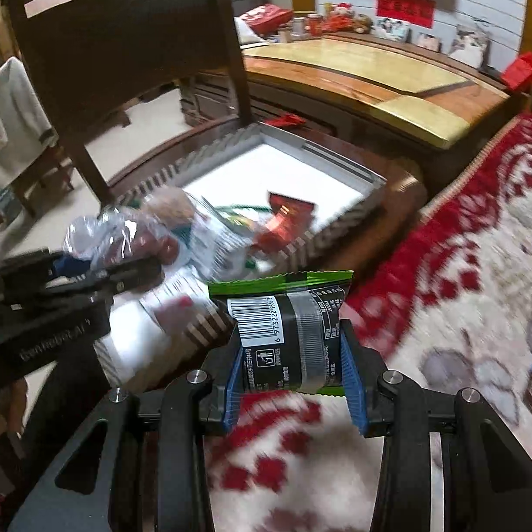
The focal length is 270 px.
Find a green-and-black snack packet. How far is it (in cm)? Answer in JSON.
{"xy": [287, 316], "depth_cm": 9.9}
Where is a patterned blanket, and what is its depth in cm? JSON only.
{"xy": [464, 264], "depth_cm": 25.6}
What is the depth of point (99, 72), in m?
0.244
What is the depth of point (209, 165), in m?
0.355
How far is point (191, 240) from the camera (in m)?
0.233
